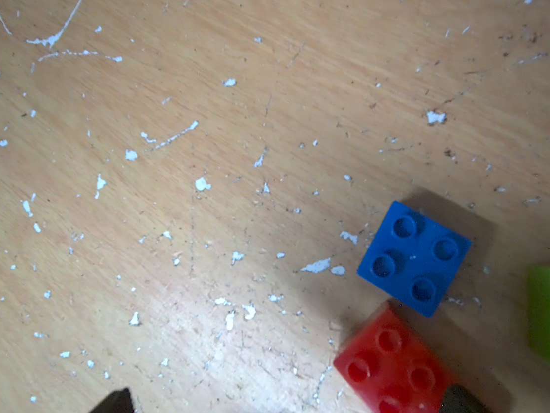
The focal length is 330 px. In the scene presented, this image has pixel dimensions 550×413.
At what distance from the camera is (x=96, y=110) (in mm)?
205

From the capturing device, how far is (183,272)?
0.178m

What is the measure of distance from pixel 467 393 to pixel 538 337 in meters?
0.062

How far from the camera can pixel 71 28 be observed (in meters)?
0.217

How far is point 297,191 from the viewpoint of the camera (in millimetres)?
164

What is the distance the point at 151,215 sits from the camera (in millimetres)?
187

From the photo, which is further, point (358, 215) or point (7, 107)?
point (7, 107)

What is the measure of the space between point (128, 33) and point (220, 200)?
0.114 meters

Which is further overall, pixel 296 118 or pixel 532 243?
pixel 296 118

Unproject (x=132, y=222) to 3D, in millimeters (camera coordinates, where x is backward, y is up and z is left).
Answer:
(-190, -9, 81)

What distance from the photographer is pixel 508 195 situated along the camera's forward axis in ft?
0.451

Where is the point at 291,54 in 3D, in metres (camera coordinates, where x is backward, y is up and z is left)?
(-0.171, 0.071, -0.009)

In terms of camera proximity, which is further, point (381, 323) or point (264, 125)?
point (264, 125)

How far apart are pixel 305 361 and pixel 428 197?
8.9 cm

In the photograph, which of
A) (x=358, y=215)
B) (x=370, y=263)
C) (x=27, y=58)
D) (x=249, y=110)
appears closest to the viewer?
(x=370, y=263)

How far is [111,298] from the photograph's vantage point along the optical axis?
0.190 m

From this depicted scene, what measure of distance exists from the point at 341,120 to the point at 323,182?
0.029 m

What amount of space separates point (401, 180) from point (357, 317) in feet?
0.199

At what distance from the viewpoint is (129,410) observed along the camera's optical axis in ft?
0.321

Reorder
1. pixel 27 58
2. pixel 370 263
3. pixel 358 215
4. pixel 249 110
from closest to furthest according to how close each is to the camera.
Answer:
pixel 370 263 < pixel 358 215 < pixel 249 110 < pixel 27 58

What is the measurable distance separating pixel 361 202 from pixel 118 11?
18.1 centimetres

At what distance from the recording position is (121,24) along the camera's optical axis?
0.205 meters

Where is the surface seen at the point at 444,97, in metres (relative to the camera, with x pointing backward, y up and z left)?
(-0.148, 0.045, -0.075)
